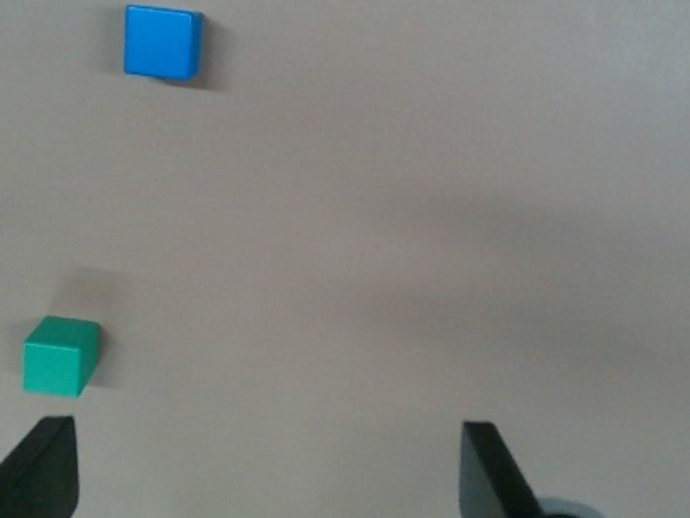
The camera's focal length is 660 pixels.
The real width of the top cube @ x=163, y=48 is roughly 5.2 cm.
